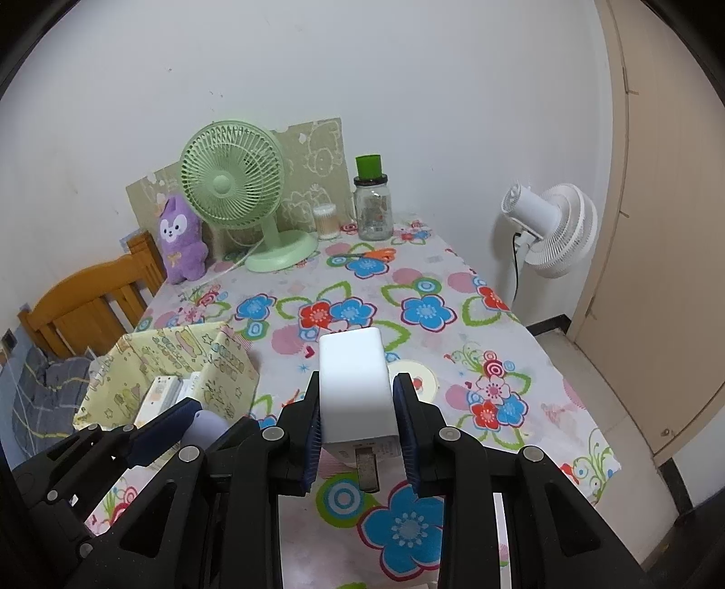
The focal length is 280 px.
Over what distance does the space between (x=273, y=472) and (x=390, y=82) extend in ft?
2.432

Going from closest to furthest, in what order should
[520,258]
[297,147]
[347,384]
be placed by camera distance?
[347,384] < [297,147] < [520,258]

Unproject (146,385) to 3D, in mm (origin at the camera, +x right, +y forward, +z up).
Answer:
(-314, 310, -111)

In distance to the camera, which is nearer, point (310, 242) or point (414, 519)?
point (414, 519)

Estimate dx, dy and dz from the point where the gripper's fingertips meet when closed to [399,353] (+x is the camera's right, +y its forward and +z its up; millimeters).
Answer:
(48, 217, -18)

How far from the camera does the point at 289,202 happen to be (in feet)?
2.140

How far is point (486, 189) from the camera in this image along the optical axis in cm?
71.4

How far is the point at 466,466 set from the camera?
0.061 metres

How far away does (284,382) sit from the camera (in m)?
0.331

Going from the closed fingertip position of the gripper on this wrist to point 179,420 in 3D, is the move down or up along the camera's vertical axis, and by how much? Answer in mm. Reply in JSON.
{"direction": "down", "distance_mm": 22}

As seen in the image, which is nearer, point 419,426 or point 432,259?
point 419,426

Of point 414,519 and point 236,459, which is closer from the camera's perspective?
point 236,459

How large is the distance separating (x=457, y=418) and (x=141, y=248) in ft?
2.630

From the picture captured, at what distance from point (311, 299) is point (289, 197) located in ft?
1.103

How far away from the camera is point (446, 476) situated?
0.210 ft

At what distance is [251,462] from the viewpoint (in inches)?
2.49

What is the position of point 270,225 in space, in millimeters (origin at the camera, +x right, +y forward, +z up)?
(-194, 563, 182)

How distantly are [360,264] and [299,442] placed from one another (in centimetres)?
47.3

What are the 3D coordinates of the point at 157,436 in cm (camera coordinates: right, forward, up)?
(-10.1, 10.1, -6.3)

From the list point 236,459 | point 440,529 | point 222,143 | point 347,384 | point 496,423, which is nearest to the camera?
point 236,459

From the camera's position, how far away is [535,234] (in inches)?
25.07

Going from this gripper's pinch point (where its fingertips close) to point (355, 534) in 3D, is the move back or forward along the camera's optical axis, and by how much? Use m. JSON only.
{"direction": "forward", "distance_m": 0.054}

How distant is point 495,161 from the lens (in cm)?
66.2

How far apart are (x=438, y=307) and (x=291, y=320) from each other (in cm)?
22.5

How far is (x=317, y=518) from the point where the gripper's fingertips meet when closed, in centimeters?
17.0

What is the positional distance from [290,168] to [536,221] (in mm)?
643

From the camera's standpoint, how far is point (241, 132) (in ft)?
1.175
